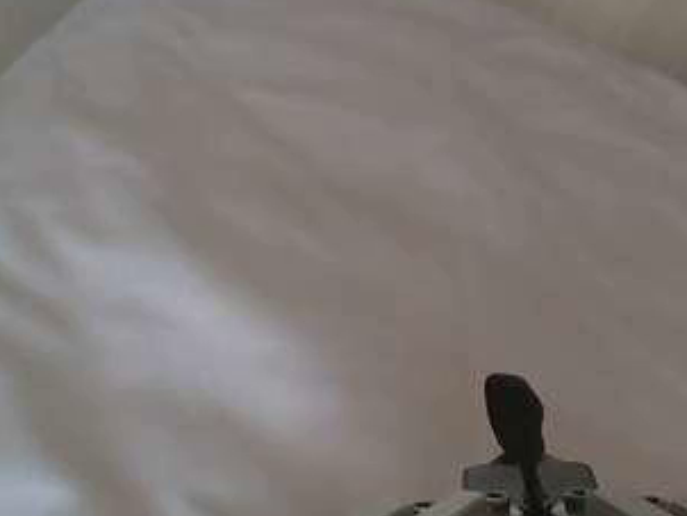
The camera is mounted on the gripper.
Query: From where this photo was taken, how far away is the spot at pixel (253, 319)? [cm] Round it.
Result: 42
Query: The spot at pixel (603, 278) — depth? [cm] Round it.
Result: 62
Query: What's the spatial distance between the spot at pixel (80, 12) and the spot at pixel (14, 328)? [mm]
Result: 483
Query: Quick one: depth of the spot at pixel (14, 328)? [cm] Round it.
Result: 37
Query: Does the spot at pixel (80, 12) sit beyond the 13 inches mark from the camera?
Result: yes
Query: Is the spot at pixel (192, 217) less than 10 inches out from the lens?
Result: no
